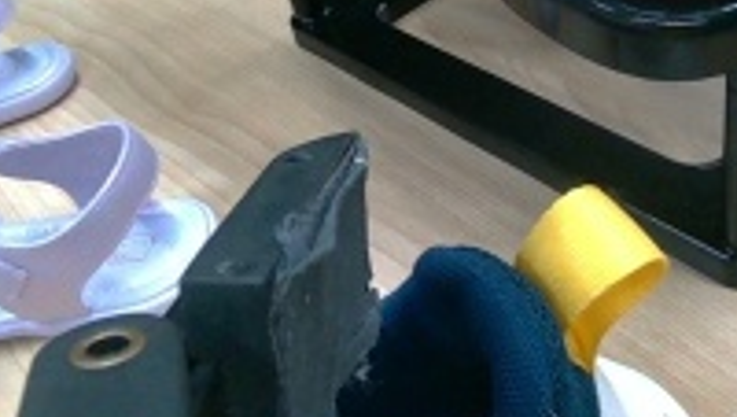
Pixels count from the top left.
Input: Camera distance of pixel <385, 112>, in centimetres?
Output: 35.6
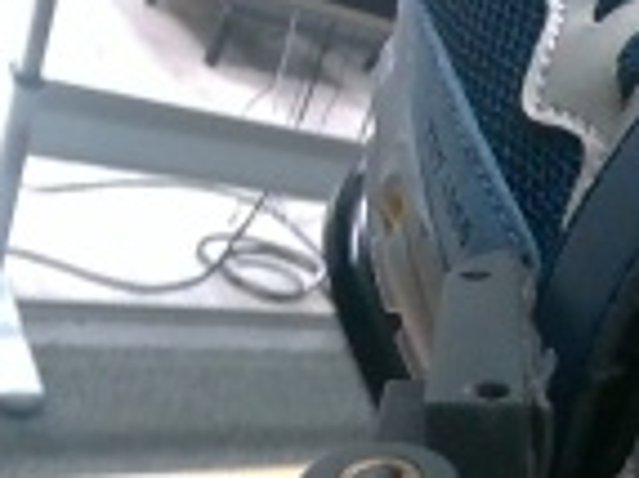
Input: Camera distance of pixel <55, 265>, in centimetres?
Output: 200.0
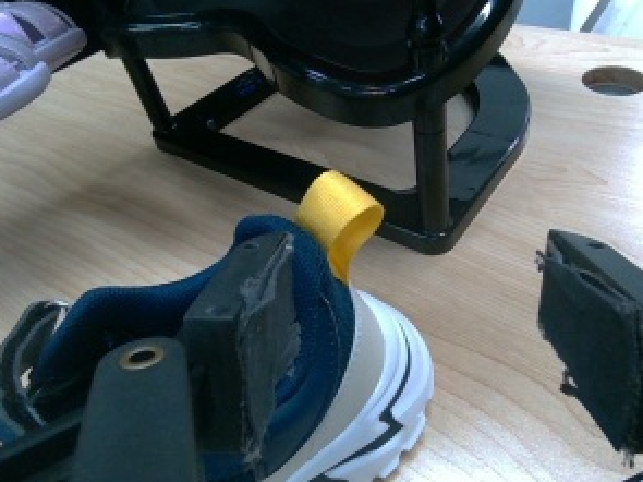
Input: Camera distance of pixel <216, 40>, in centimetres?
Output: 27.1
